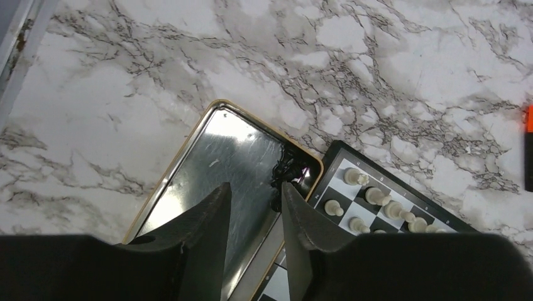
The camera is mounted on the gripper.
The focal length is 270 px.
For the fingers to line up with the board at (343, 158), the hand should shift 3.3 inches right.
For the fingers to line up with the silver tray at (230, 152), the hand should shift 1.2 inches left.
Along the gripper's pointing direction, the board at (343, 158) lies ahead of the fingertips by 3.7 inches.
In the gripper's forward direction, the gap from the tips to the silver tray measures 3.8 inches.
